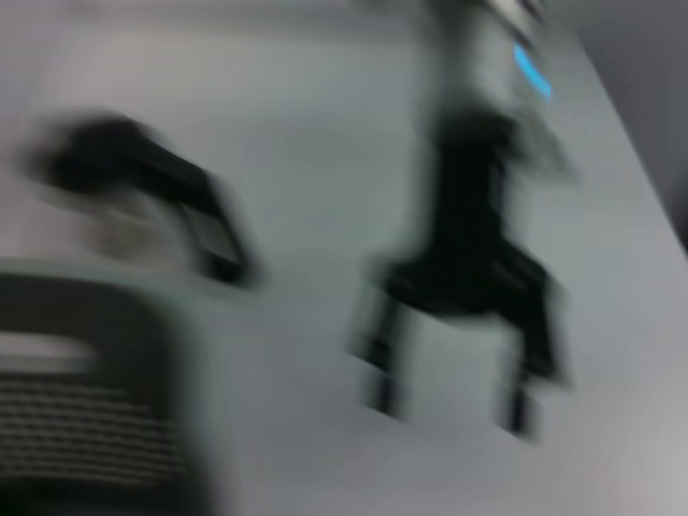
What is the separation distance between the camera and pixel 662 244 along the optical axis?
619mm

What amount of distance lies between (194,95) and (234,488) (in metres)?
0.492

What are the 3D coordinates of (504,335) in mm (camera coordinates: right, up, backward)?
(134, -59, -526)

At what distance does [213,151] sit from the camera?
0.687 meters

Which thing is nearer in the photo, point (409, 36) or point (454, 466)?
point (454, 466)

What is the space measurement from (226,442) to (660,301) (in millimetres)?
381

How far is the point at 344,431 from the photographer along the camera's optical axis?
457 millimetres

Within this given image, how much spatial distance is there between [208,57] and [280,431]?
544mm

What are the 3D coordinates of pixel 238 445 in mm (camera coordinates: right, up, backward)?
(-67, -124, -445)

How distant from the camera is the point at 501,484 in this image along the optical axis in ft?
1.423

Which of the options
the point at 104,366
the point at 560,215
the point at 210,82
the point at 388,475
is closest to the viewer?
the point at 104,366

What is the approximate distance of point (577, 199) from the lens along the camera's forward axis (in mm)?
658

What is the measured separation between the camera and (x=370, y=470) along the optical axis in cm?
43.6

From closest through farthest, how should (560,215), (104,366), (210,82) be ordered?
(104,366) < (560,215) < (210,82)

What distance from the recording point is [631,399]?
0.489m

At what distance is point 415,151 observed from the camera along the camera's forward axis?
0.702 meters

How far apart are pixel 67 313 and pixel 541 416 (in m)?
0.334

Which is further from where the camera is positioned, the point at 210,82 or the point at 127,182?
the point at 210,82

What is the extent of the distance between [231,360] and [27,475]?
158 mm

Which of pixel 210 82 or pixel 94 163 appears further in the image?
pixel 210 82

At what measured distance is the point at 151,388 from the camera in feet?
1.070

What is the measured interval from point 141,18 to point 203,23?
7.6 cm

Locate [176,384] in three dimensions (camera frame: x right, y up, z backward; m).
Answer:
(-0.079, -0.060, -0.323)
